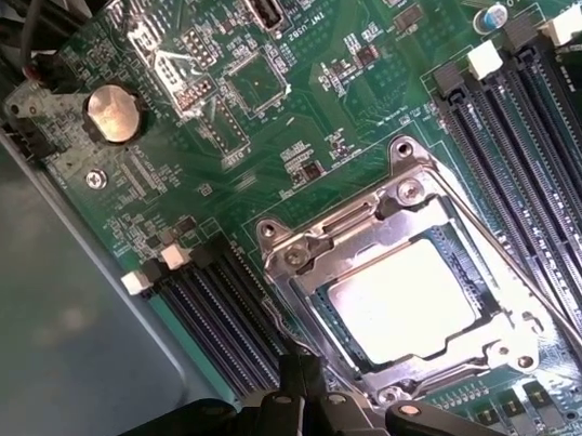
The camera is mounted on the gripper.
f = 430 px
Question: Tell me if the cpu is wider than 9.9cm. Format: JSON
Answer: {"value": false}

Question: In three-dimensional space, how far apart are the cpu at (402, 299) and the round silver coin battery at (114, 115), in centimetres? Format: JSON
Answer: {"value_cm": 12.3}

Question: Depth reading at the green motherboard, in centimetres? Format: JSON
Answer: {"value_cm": 14.1}

